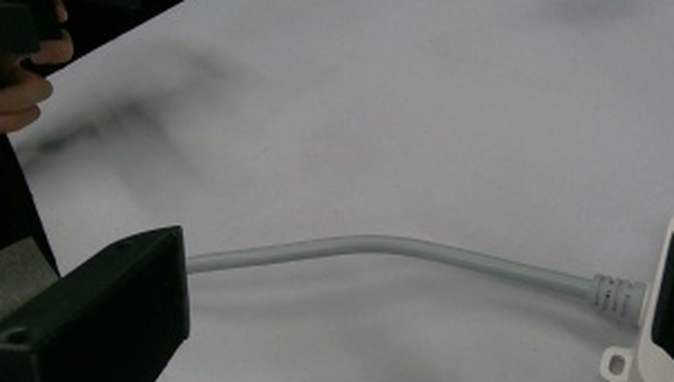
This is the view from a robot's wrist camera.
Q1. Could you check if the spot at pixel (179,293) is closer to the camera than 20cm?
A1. yes

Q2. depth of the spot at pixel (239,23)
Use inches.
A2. 18.4in.

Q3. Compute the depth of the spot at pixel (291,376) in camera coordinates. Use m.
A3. Its depth is about 0.191m.

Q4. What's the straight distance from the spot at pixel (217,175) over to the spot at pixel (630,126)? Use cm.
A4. That's roughly 22.8cm.

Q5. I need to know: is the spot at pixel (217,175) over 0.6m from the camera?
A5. no

